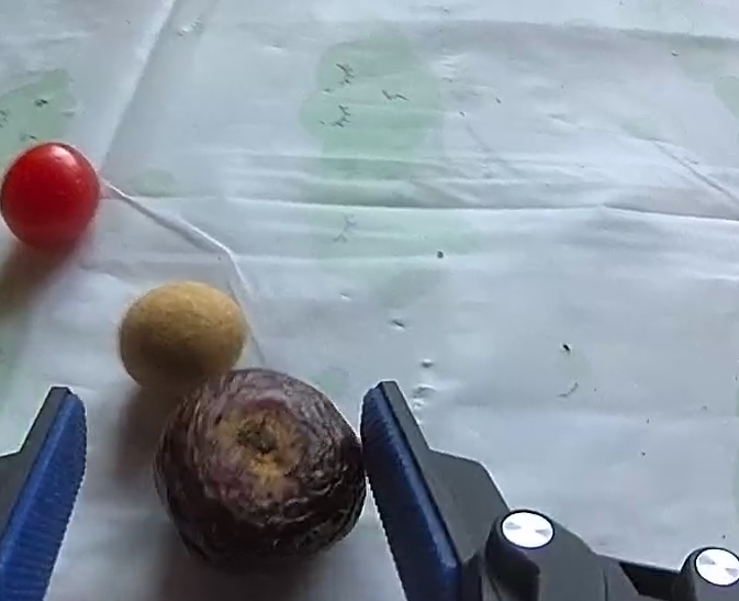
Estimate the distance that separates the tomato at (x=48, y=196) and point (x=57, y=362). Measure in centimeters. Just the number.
4.4
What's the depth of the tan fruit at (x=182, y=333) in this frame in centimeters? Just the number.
13.5
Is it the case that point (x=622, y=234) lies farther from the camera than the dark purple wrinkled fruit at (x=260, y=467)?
yes
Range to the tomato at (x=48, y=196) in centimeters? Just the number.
16.0
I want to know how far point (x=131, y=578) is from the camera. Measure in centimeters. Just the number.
12.3
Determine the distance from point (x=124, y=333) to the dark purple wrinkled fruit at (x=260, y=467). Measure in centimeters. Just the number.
4.9
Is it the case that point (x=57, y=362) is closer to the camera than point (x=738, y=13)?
yes
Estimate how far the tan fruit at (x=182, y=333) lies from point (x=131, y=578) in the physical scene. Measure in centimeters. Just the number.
5.3
